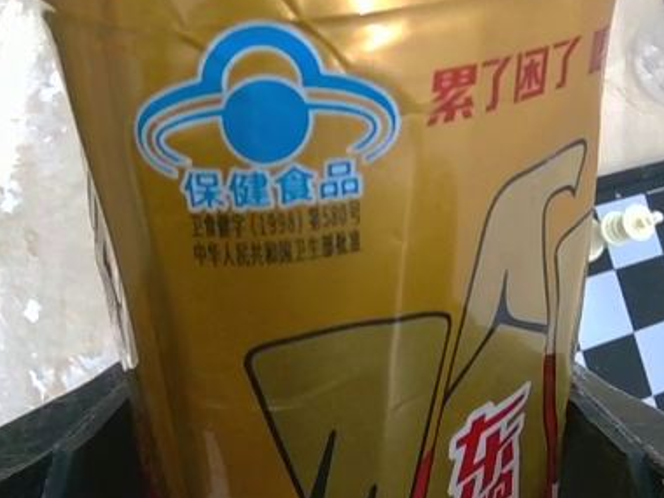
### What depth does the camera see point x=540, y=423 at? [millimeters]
Approx. 92 millimeters.

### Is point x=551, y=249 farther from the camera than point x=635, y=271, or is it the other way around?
Point x=635, y=271.

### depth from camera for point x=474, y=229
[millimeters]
Approx. 67 millimeters.

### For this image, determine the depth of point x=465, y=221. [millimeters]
Approx. 66 millimeters.

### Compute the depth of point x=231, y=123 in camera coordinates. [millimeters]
Approx. 56 millimeters.

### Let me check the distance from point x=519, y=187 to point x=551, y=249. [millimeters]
Approx. 12 millimeters.

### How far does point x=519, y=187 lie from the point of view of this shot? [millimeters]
Approx. 70 millimeters.

